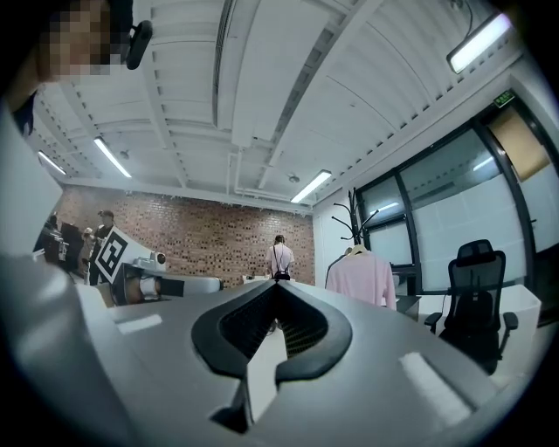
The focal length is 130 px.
Query: The robe located at <362, 278> or the spot at pixel <347, 160>, farther from camera?
Result: the spot at pixel <347, 160>
Query: What distance separates the robe located at <362, 278> from the spot at pixel <198, 176> in m?
Result: about 3.34m
Query: Answer this for the image: the spot at pixel <292, 191> closer to the camera than the spot at pixel <198, 176>? (Y/N)
Result: N
Query: In this picture, how far from the camera is the spot at pixel <186, 167> in m?
Result: about 2.31m
Query: dist the spot at pixel <347, 160> to the spot at pixel <186, 167> in m?
Result: about 3.19m
Query: How far into the scene is the spot at pixel <401, 222>, counting from the camera in m?
Result: about 1.70m
Query: Which is farther from the spot the photo was taken from, the spot at pixel <396, 250> or the spot at pixel <296, 271>?
Result: the spot at pixel <296, 271>
